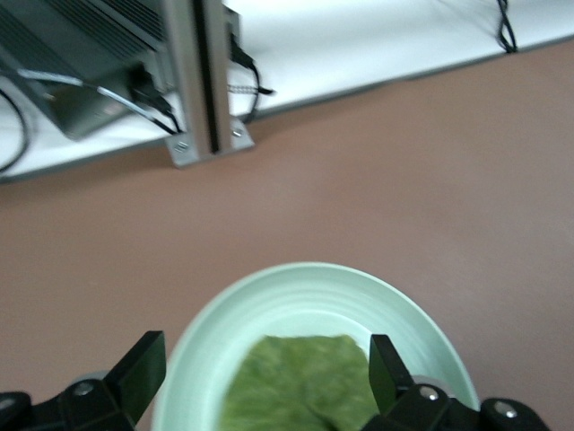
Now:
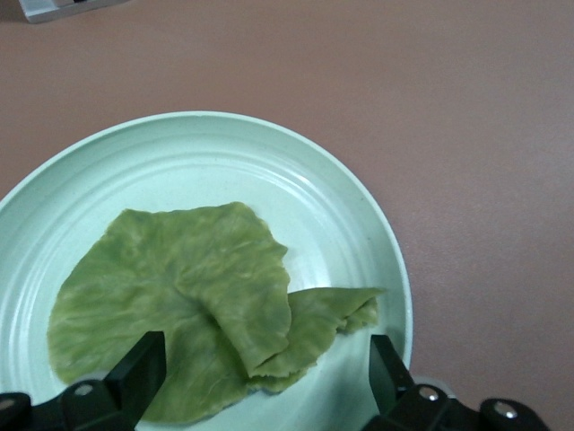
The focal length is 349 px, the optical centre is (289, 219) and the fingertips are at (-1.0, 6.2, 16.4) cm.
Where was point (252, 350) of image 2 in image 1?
out of view
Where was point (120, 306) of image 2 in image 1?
[267, 417]
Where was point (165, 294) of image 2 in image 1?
[299, 409]
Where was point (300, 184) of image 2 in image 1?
[388, 321]
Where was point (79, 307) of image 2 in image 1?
[237, 415]
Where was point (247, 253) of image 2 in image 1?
[355, 378]
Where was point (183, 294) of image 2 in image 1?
[313, 411]
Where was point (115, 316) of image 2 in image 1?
[263, 424]
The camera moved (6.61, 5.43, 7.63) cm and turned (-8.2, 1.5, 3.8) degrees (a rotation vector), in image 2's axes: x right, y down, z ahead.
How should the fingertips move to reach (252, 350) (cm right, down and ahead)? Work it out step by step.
Same point in image 1: out of view, so can't triangulate
Depth ≈ 14.4 cm
Right of the camera = (x − centre x) × depth / focal length = (252 − 289) × 14.4 / 349 = -1.5 cm
Down from the camera = (y − centre y) × depth / focal length = (350 − 219) × 14.4 / 349 = 5.4 cm
From the fingertips = (right, down, depth) − fingertips = (-1.5, 5.4, 14.4) − (-1.0, 6.2, 16.4) = (-0.5, -0.8, -2.0) cm
Between the fingers? yes
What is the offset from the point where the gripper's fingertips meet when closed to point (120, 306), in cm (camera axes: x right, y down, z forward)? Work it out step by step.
Same point in image 1: (267, 417)
Lens distortion: small
Without the rotation = (267, 417) rotated by (8.2, -1.5, -3.8) degrees = (270, 357)
Disparity in x = 270 − 120 = 150 px
Pixels from centre = 270 − 289 = -19 px
Depth = (focal length × move right − pixels from centre × move ahead) / disparity = (349 × 6.61 − (-19) × 7.63) / 150 = (2306.89 − (-144.97)) / 150 = 2451.86 / 150 = 16.3 cm
Right of the camera = (x − centre x) × depth / focal length = (120 − 289) × 16.3 / 349 = -7.9 cm
Down from the camera = (y − centre y) × depth / focal length = (306 − 219) × 16.3 / 349 = 4.1 cm
From the fingertips = (right, down, depth) − fingertips = (-7.9, 4.1, 16.3) − (-1.0, 6.2, 16.4) = (-6.9, -2.1, -0.1) cm
Between the fingers? no
